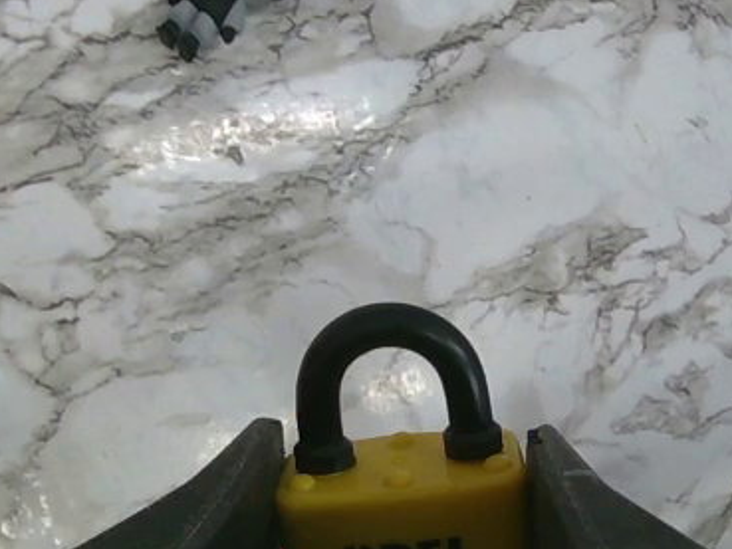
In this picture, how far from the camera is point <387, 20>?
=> 0.322 m
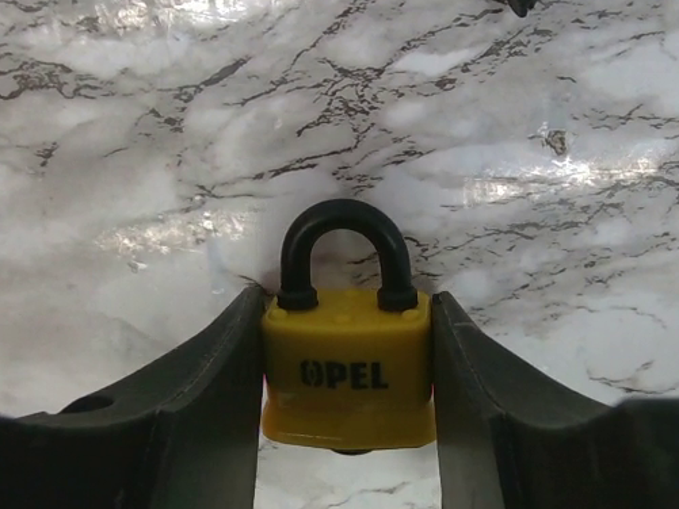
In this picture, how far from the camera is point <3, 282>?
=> 0.158 m
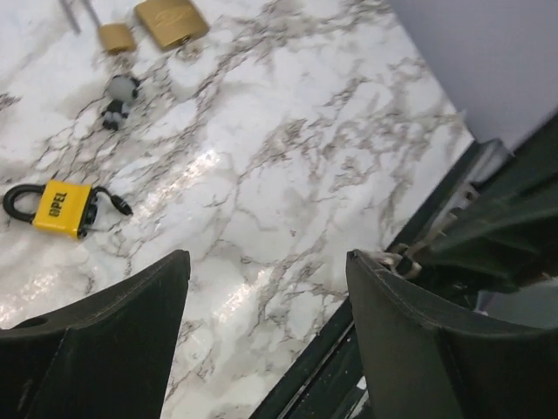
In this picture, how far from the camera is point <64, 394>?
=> 0.065 m
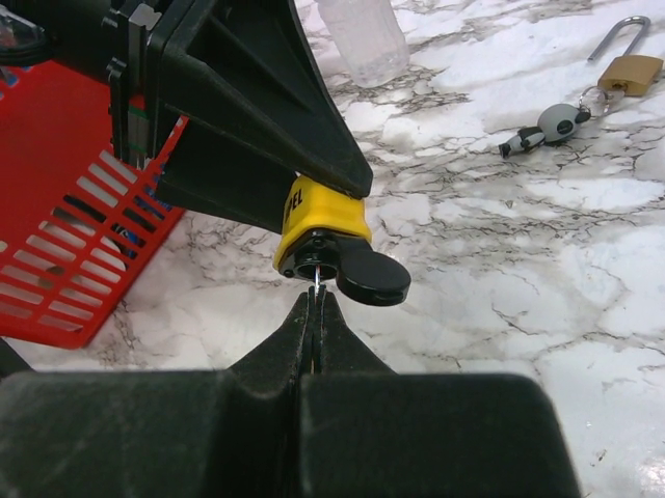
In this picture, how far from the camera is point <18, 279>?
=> 0.332 m
